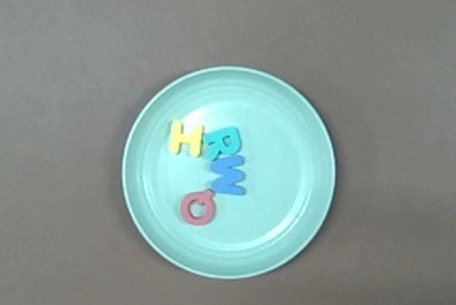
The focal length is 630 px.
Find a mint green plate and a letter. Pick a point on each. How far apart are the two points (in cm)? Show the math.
Mint green plate: at (252, 226), depth: about 61.0 cm
Letter: at (197, 200), depth: about 61.1 cm
Gap across the image: about 5.9 cm
Depth gap = 61.1 - 61.0 = 0.1 cm
Distance = sqrt(gap across the image^2 + depth gap^2) = sqrt(5.9^2 + 0.1^2) = 5.9 cm
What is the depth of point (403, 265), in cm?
61.3
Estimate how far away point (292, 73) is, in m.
0.598
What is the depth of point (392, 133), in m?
0.599
